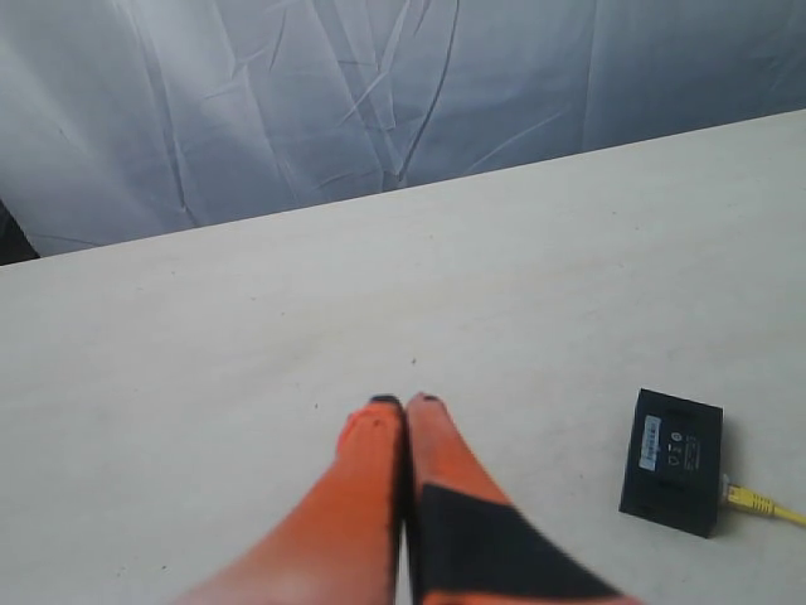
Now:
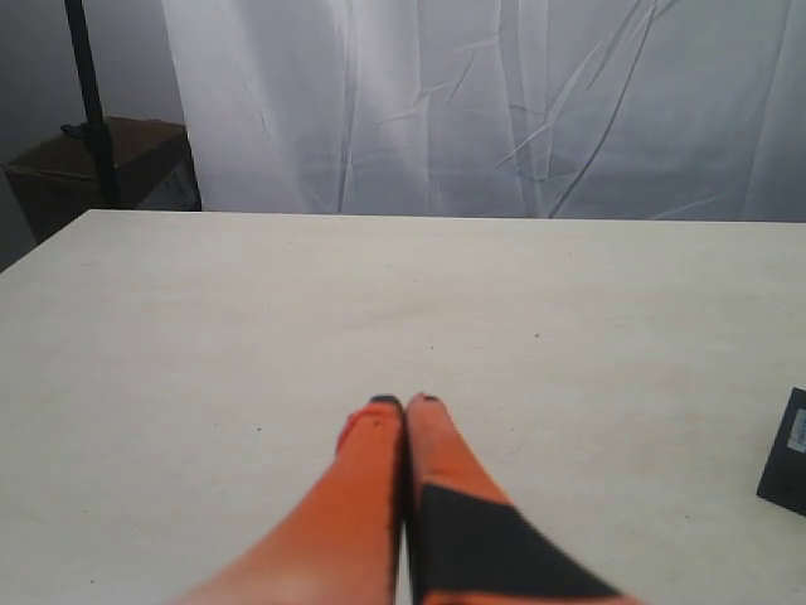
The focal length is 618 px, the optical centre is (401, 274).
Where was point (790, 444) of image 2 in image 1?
[641, 462]
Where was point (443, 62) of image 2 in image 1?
[254, 27]
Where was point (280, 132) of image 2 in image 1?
[87, 139]
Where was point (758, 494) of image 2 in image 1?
[621, 510]
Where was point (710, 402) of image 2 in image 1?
[574, 407]
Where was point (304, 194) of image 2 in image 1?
[138, 196]
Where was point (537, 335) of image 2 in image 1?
[412, 361]
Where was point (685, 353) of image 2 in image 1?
[547, 349]
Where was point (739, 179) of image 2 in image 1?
[578, 92]
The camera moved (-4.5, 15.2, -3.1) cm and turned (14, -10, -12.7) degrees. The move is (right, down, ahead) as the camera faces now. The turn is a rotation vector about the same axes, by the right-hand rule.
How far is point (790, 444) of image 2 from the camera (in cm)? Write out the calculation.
In image 1: (641, 462)
Lens distortion: small
Without the rotation = (641, 462) rotated by (-14, 10, 12.7) degrees = (739, 747)
Shift in y = 747 − 444 = 303 px
Pixels from centre = 747 − 274 = 473 px
Depth = (focal length × move down − pixels from centre × move ahead) ÷ shift = (618 × 15.2 − 473 × (-3.1)) ÷ 303 = (9393.6 − (-1466.3)) ÷ 303 = 10859.9 ÷ 303 = 35.8 cm
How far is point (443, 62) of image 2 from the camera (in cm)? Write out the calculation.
In image 1: (254, 27)
Lens distortion: small
Without the rotation = (254, 27) rotated by (-14, 10, 12.7) degrees = (407, 179)
Shift in y = 179 − 62 = 117 px
Pixels from centre = 179 − 274 = -95 px
Depth = (focal length × move down − pixels from centre × move ahead) ÷ shift = (618 × 15.2 − (-95) × (-3.1)) ÷ 117 = (9393.6 − 294.5) ÷ 117 = 9099.1 ÷ 117 = 77.8 cm
